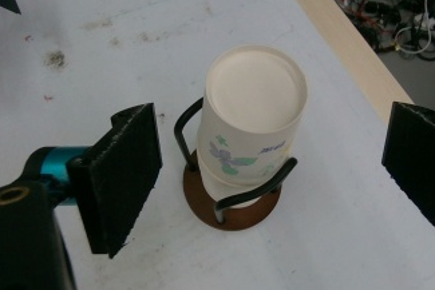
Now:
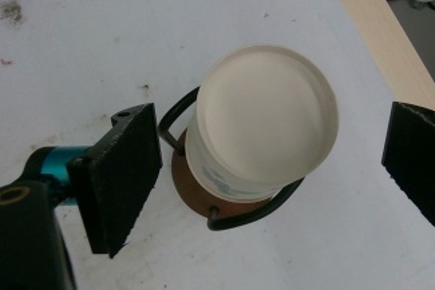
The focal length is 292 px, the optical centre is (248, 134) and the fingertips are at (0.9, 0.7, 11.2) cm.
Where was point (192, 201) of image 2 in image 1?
[201, 212]
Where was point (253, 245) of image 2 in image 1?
[258, 255]
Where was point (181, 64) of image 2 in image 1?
[192, 96]
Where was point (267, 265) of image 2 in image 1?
[272, 275]
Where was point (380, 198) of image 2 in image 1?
[377, 210]
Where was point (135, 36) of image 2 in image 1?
[155, 75]
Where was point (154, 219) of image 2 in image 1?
[166, 231]
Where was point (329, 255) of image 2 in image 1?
[332, 266]
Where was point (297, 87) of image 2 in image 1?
[280, 79]
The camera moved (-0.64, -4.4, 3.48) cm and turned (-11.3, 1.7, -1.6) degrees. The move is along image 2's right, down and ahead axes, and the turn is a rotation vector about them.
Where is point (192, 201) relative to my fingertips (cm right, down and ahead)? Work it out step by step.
In image 1: (201, 212)
Lens distortion: small
Corrected for the turn = (201, 212) rotated by (11.3, -1.7, 1.6) degrees = (192, 151)
Shift in y = 151 - 201 = -50 px
Pixels from centre = 151 - 134 = 17 px
Depth = (focal length * move down - pixels from centre * move ahead) / shift = (292 * (-4.4) - 17 * 3.48) / (-50) = (-1284.8 - 59.16) / (-50) = -1343.96 / (-50) = 26.9 cm
Right of the camera = (x - centre x) * depth / focal length = (192 - 248) * 26.9 / 292 = -5.2 cm
Down from the camera = (y - centre y) * depth / focal length = (201 - 134) * 26.9 / 292 = 6.2 cm
From the fingertips = (right, down, depth) - fingertips = (-5.2, 6.2, 26.9) - (0.9, 0.7, 11.2) = (-6.1, 5.5, 15.7) cm
Between the fingers? no
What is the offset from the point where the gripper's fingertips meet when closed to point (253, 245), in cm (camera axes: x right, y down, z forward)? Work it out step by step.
In image 1: (258, 255)
Lens distortion: small
Corrected for the turn = (258, 255) rotated by (11.3, -1.7, 1.6) degrees = (247, 192)
Shift in y = 192 - 245 = -53 px
Pixels from centre = 192 - 134 = 58 px
Depth = (focal length * move down - pixels from centre * move ahead) / shift = (292 * (-4.4) - 58 * 3.48) / (-53) = (-1284.8 - 201.84) / (-53) = -1486.64 / (-53) = 28.0 cm
Right of the camera = (x - centre x) * depth / focal length = (253 - 248) * 28.0 / 292 = 0.5 cm
Down from the camera = (y - centre y) * depth / focal length = (245 - 134) * 28.0 / 292 = 10.6 cm
From the fingertips = (right, down, depth) - fingertips = (0.5, 10.6, 28.0) - (0.9, 0.7, 11.2) = (-0.4, 9.9, 16.8) cm
Between the fingers? no
